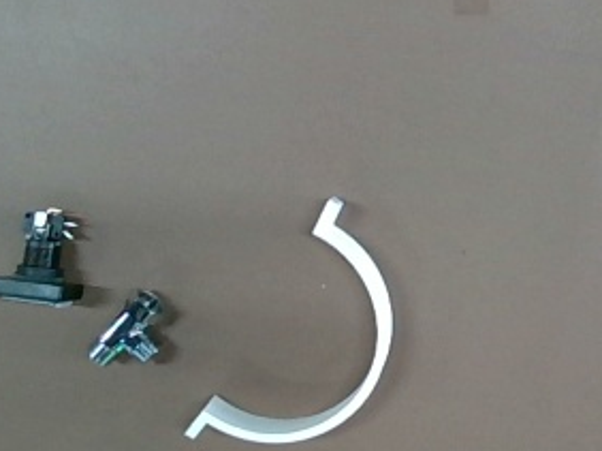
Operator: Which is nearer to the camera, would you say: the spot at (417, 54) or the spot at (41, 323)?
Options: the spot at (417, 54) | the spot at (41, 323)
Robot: the spot at (417, 54)
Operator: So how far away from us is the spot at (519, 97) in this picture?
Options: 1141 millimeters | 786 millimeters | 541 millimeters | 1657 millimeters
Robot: 541 millimeters
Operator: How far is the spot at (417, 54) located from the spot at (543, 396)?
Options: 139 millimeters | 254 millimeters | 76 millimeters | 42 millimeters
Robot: 254 millimeters
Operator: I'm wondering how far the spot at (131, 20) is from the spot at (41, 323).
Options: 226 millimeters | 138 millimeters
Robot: 226 millimeters
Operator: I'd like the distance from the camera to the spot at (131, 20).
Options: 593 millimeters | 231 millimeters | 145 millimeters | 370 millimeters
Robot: 593 millimeters
